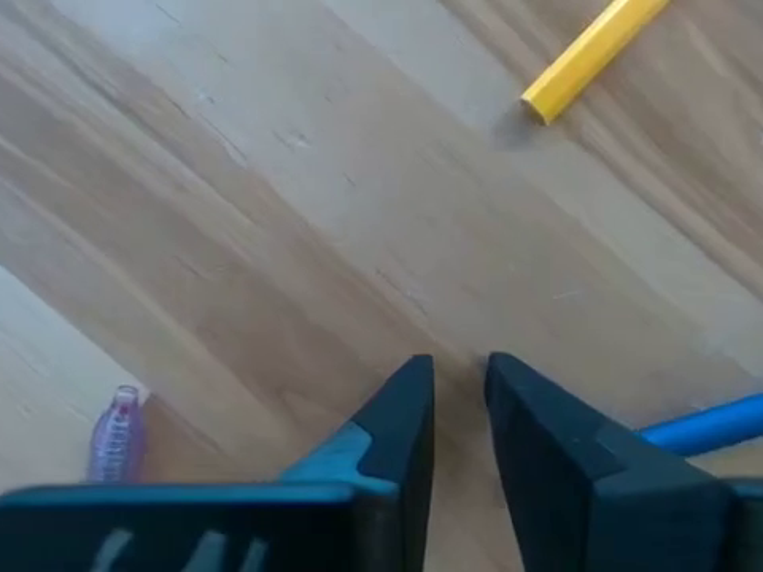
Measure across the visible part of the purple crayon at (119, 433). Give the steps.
Real size: about 1.1 cm
Edges: (92, 431), (146, 436)
Size in pixels = sqrt((146 - 92)^2 + (436 - 431)^2) = 54 px
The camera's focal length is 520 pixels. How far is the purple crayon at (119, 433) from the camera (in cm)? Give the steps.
Depth = focal length * real size / size in pixels = 520 * 1.1 / 54 = 10.6 cm
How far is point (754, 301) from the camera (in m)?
0.101
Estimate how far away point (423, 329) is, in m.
0.105
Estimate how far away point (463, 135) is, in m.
0.100
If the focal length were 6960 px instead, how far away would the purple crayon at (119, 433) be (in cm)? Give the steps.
Depth = focal length * real size / size in pixels = 6960 * 1.1 / 54 = 141.8 cm
